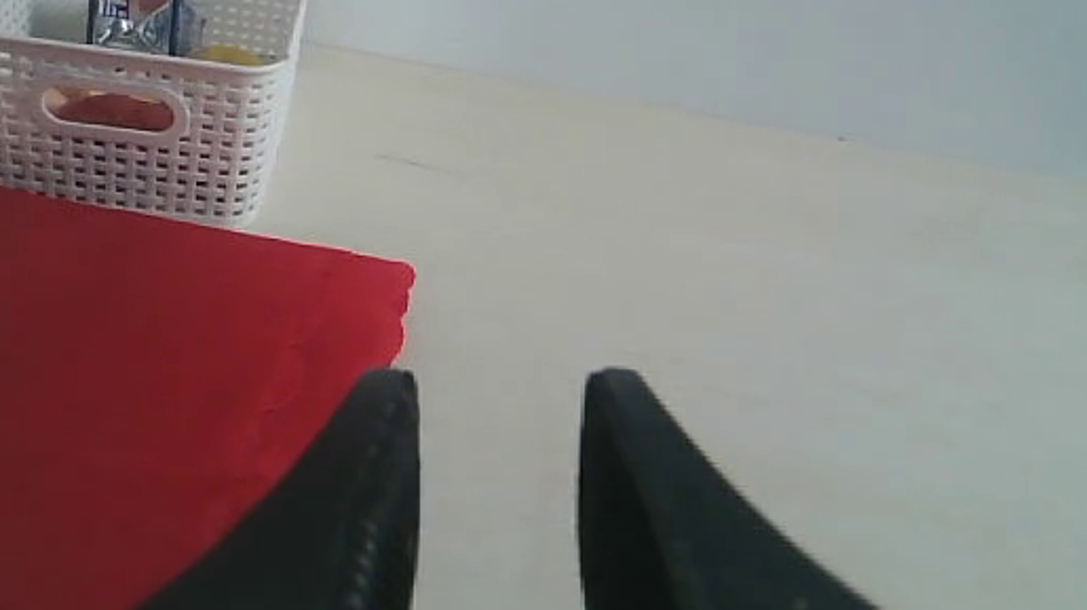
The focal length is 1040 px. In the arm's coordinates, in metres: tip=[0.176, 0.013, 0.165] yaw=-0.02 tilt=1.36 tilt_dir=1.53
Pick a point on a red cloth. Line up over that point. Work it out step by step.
Red cloth: at (39, 389)
Where the gripper would land: below the picture
Gap right in the picture ≈ -0.133 m
Gap up in the picture ≈ 0.187 m
Picture right, in the arm's axes = (cos(yaw), sin(yaw)) = (cos(-0.02), sin(-0.02)) = (1.000, -0.020)
Picture up, in the arm's axes = (-sin(yaw), cos(yaw)) = (0.020, 1.000)
Move = gap right × picture right + gap up × picture up = -0.133 × (1.000, -0.020) + 0.187 × (0.020, 1.000) = (-0.129, 0.190) m
Goal = tip + move = (0.176, 0.013) + (-0.129, 0.190) = (0.047, 0.203) m
Distance to move = √((-0.129)² + 0.190²) = 0.230 m
Lined up already (within 0.02 m)? 0.230 ≥ 0.02, so no
